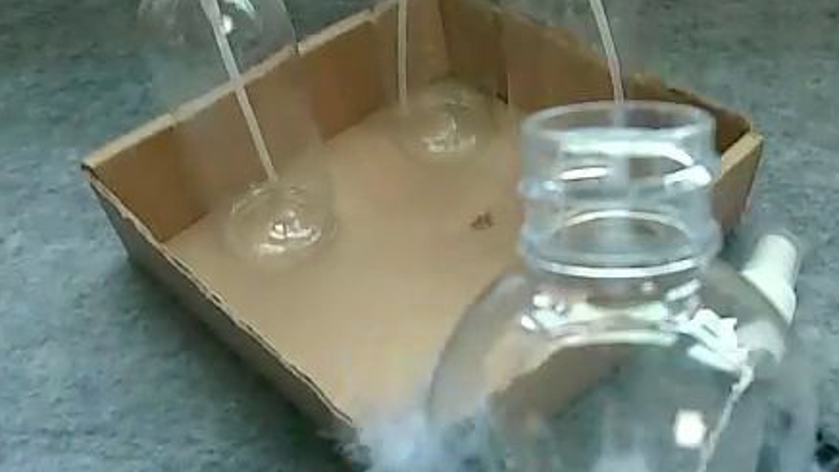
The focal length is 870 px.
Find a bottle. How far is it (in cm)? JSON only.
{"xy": [214, 20], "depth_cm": 23.3}
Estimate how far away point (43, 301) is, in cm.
29.0
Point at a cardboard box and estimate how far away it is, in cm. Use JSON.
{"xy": [347, 328], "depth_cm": 27.5}
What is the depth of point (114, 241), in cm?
30.8
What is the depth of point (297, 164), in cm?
28.2
